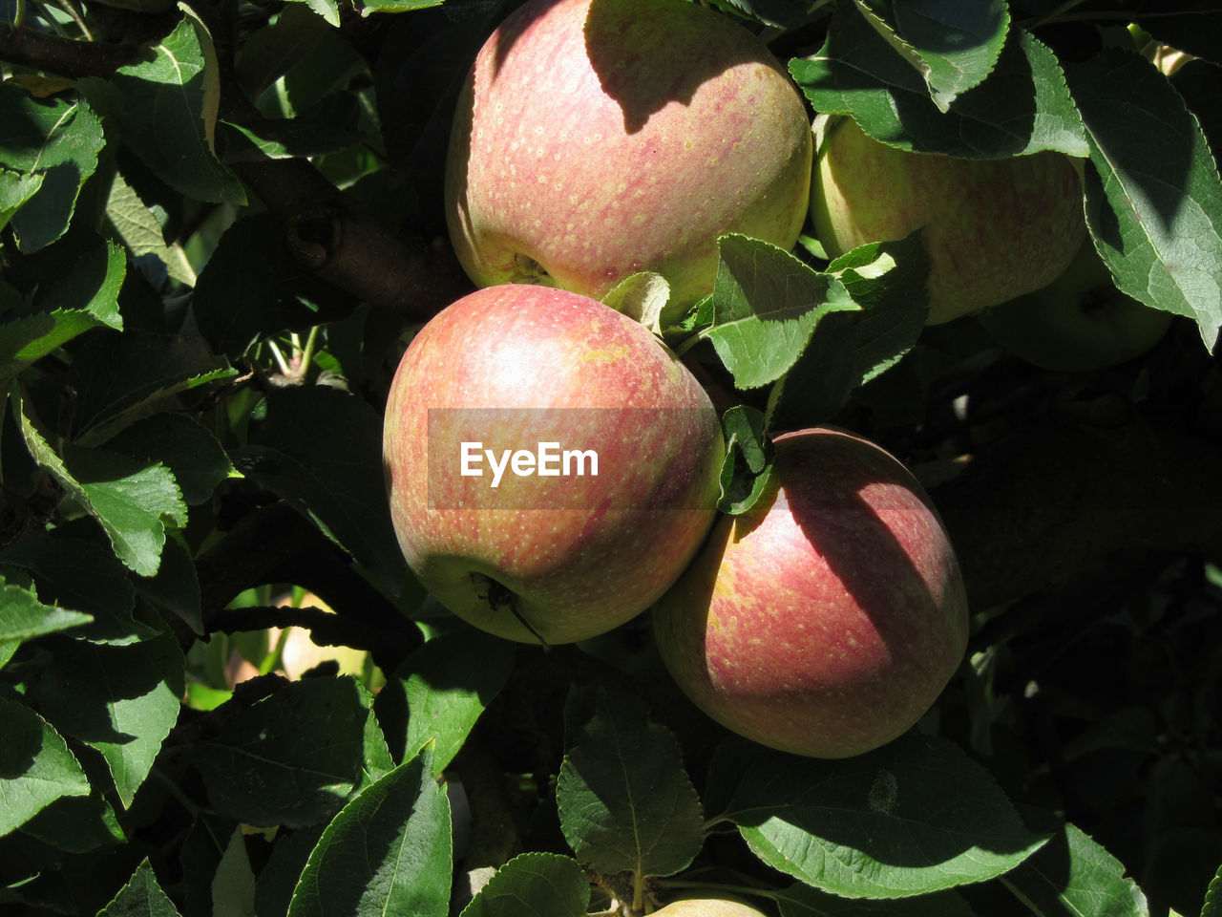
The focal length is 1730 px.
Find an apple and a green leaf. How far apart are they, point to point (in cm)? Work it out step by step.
Apple: at (526, 433), depth ≈ 35.8 cm
Green leaf: at (880, 820), depth ≈ 39.9 cm
Gap across the image ≈ 11.9 cm
Depth gap = 39.9 − 35.8 = 4.1 cm
Straight-line distance = √(gap across the image² + depth gap²) = √(11.9² + 4.1²) = 12.6 cm
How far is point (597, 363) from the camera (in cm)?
36.4
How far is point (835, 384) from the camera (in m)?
0.404
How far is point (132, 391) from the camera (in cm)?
38.5
